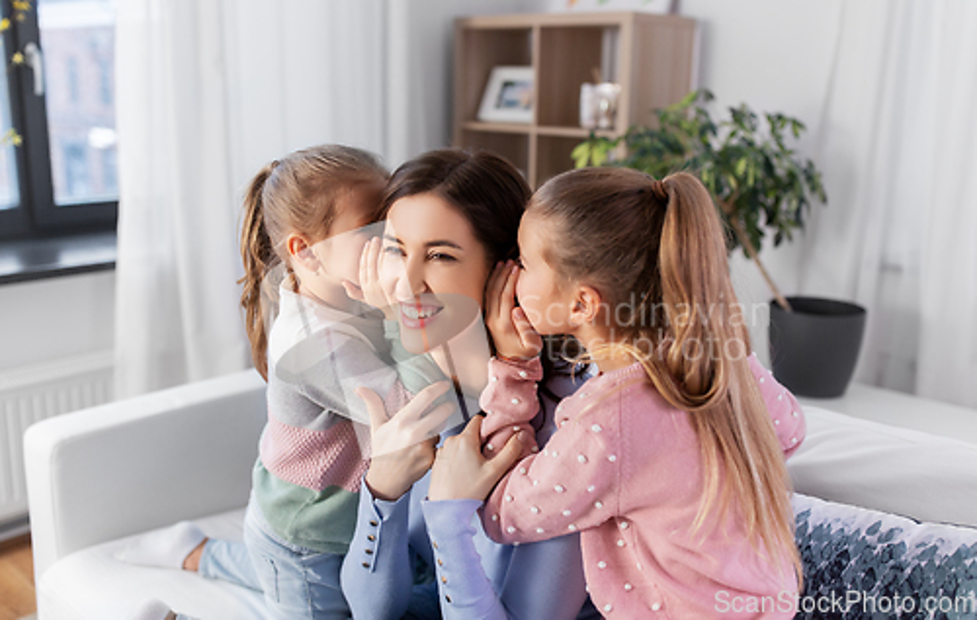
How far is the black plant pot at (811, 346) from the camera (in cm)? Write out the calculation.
Endpoints: (817, 297), (817, 398)
True size ~ 26.8 cm
Size in the image = 398 - 297 = 101 px
Focal length ~ 860 px
Depth = focal length * true size / size in the image = 860 * 26.8 / 101 = 228.2 cm
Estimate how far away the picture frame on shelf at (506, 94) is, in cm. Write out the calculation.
Endpoints: (506, 66), (506, 121)
True size ~ 19.4 cm
Size in the image = 121 - 66 = 55 px
Depth = focal length * true size / size in the image = 860 * 19.4 / 55 = 303.3 cm
